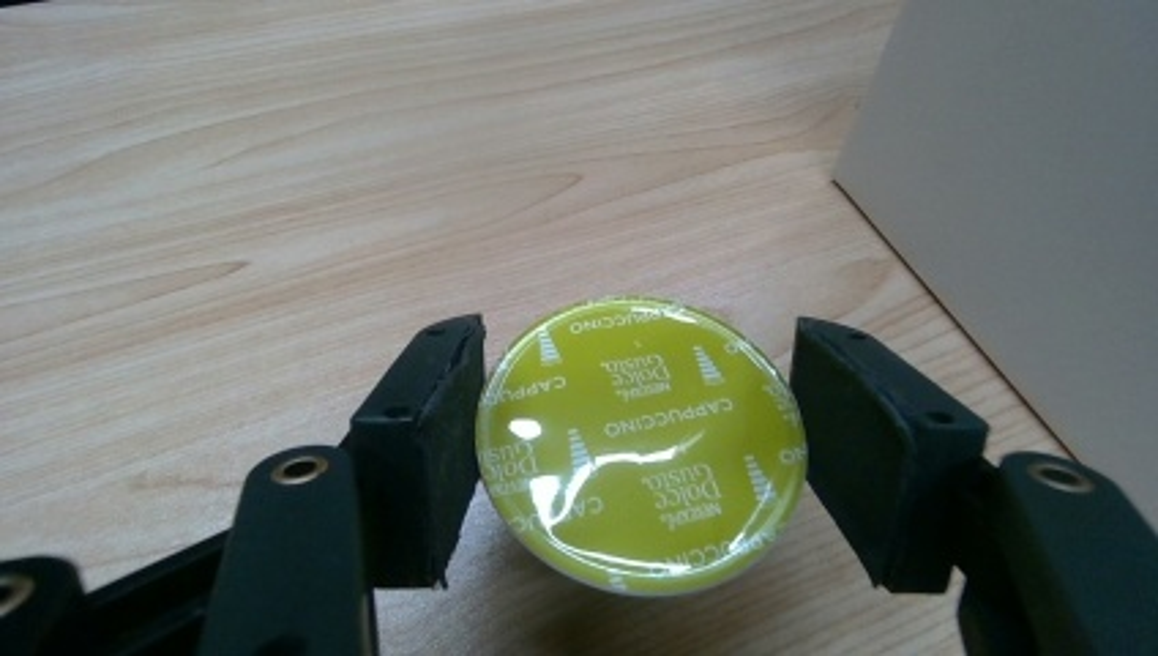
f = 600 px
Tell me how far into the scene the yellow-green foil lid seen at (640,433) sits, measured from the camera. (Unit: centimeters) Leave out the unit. 8
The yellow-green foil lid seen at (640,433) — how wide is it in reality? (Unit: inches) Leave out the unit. 2
